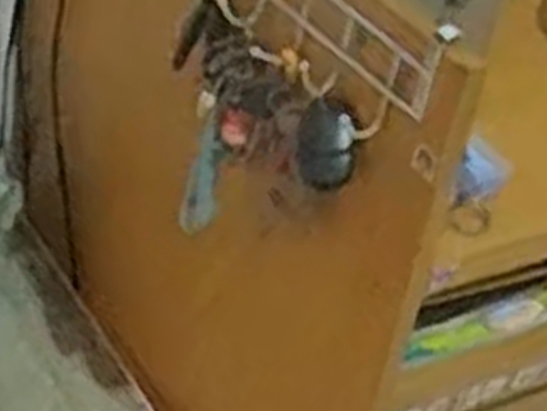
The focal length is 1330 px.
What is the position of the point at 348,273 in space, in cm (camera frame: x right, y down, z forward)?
(5.1, 4.6, 90.5)

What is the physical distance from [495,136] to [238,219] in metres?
0.233

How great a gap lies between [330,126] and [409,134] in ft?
0.201

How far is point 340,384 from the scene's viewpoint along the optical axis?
3.133 ft

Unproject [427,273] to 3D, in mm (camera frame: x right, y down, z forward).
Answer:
(98, 43, 856)

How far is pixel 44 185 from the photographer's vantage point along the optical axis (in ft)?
4.232

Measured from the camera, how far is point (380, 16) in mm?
788

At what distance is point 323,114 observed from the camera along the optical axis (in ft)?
2.748

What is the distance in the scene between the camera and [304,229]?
3.004 feet

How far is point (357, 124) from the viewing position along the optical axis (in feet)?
2.788

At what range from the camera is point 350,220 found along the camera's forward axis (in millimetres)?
882

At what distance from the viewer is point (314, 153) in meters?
0.842

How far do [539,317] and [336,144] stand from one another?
268 millimetres

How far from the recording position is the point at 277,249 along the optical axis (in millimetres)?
938

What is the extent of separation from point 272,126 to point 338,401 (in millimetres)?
212

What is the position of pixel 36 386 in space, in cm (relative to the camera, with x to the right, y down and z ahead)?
(-21.2, 16.2, 117.3)
